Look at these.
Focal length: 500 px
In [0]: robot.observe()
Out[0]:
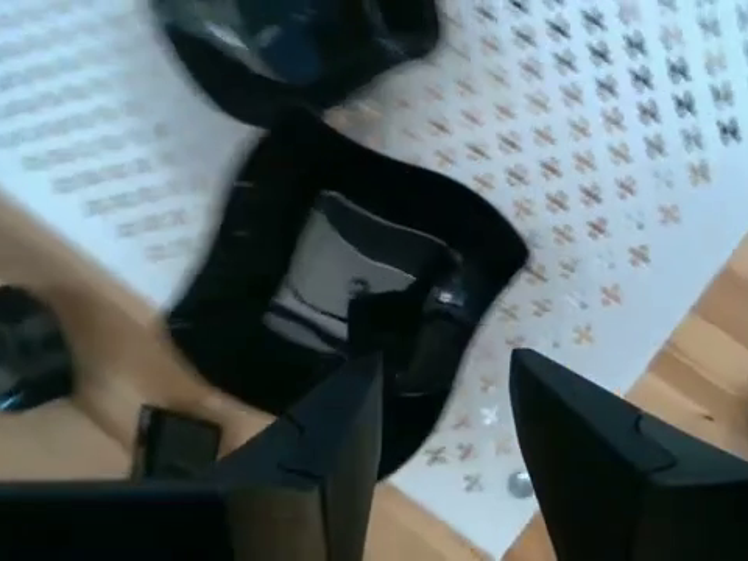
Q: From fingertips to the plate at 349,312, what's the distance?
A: 7.2 cm.
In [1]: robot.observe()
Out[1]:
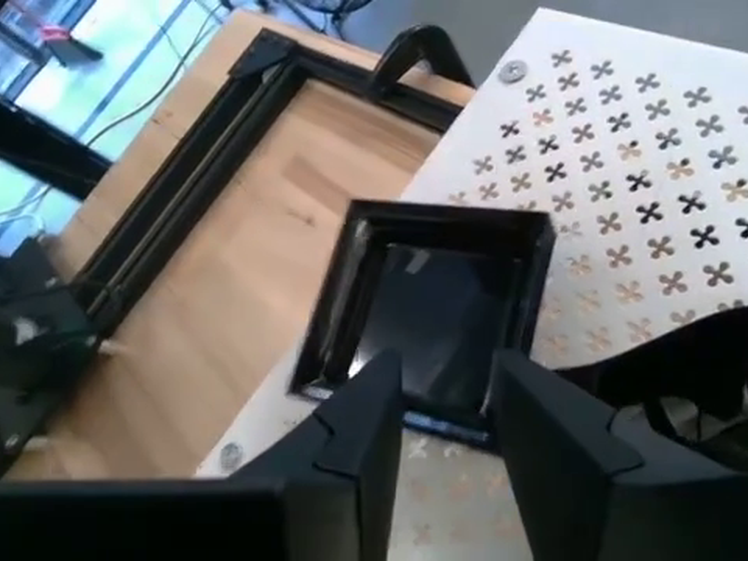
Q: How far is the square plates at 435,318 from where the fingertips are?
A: 3.9 cm.
